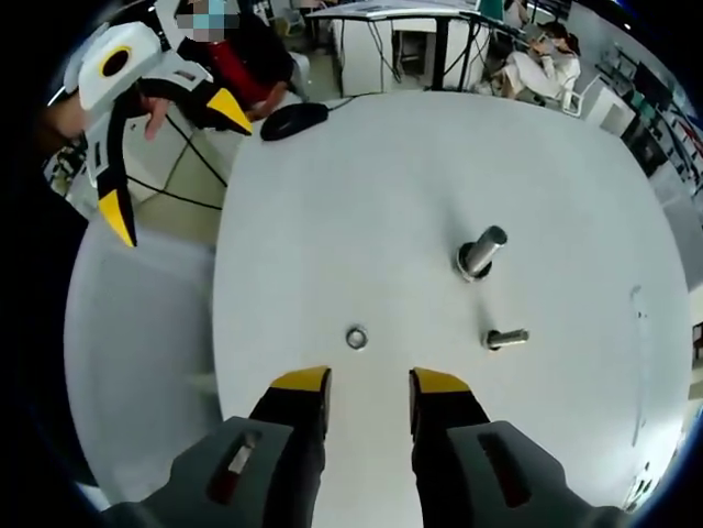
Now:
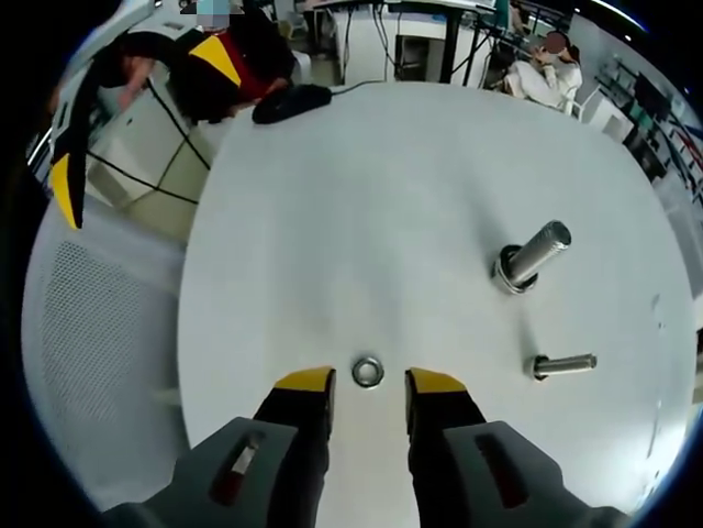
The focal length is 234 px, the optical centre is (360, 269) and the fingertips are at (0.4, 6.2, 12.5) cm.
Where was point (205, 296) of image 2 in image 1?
[235, 291]
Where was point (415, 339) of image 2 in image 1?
[391, 316]
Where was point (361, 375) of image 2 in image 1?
[353, 339]
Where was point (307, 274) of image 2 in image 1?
[312, 271]
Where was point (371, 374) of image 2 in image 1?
[360, 338]
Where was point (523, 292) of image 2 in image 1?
[479, 280]
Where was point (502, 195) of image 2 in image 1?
[471, 198]
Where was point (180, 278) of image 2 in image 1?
[212, 278]
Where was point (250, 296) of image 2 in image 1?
[271, 289]
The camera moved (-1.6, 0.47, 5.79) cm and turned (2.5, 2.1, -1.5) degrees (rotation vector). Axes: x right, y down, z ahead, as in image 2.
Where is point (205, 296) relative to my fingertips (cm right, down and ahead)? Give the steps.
Same point in image 1: (235, 291)
Lens distortion: too large to triangulate
Estimated depth ≈ 15.8 cm
Right of the camera ≈ -12.5 cm
Down from the camera ≈ 2.2 cm
From the fingertips = (right, down, depth) - fingertips = (-12.5, 2.2, 15.8) - (0.4, 6.2, 12.5) = (-12.9, -4.0, 3.3) cm
Would the fingertips close on that exact spot? no
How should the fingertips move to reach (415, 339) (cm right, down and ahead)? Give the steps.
Same point in image 1: (391, 316)
Lens distortion: too large to triangulate
Estimated depth ≈ 14.0 cm
Right of the camera ≈ 3.5 cm
Down from the camera ≈ 4.4 cm
From the fingertips = (right, down, depth) - fingertips = (3.5, 4.4, 14.0) - (0.4, 6.2, 12.5) = (3.1, -1.8, 1.5) cm
Would the fingertips close on that exact spot? maybe
